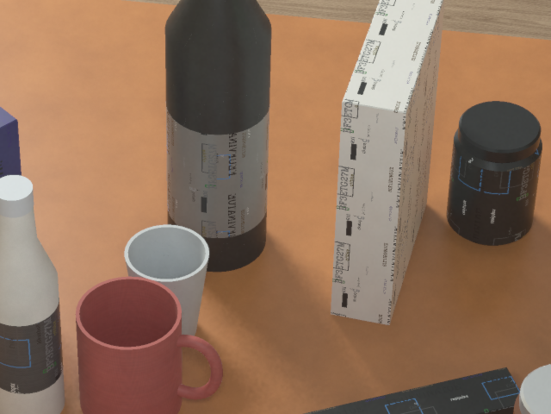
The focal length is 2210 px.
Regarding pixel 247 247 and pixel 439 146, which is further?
pixel 439 146

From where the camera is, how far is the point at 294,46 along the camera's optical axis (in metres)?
2.193

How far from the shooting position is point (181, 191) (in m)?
1.895

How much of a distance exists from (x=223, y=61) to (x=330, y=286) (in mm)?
251

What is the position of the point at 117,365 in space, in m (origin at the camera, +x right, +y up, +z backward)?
(-0.124, -0.124, -1.737)

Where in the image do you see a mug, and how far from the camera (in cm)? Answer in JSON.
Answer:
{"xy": [139, 367], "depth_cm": 174.0}

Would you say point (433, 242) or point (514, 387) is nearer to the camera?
point (514, 387)

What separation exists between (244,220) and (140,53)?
0.331m

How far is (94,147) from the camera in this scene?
206.6 cm

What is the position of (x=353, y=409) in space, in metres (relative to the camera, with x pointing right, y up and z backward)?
(0.062, -0.161, -1.765)

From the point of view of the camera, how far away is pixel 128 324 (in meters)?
1.820

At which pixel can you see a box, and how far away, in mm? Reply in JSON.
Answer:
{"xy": [385, 157], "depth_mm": 1775}

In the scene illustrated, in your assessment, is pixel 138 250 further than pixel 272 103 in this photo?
No

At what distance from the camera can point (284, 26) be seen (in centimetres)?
221.7

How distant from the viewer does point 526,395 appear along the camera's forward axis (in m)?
1.634

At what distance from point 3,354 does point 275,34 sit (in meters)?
0.586

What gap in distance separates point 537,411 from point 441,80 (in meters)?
0.601

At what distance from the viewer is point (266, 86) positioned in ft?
6.038

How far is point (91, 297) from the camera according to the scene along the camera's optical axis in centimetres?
177.9
